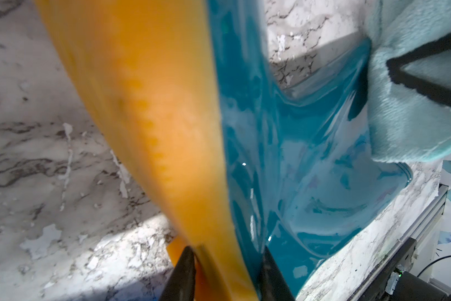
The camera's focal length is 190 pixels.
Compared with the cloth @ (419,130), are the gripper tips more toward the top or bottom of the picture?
Bottom

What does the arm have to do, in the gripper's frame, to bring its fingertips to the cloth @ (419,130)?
Right 14.8 centimeters, up 3.7 centimeters, forward 6.7 centimeters

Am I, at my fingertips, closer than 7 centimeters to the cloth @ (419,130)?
Nope

